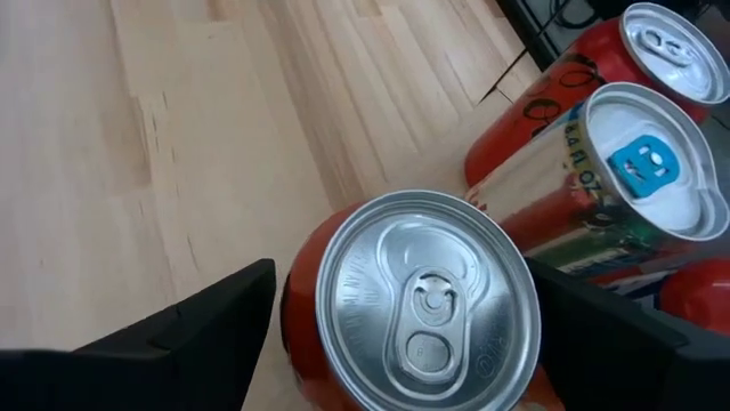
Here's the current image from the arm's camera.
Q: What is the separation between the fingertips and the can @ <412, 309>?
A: About 28 mm straight-line.
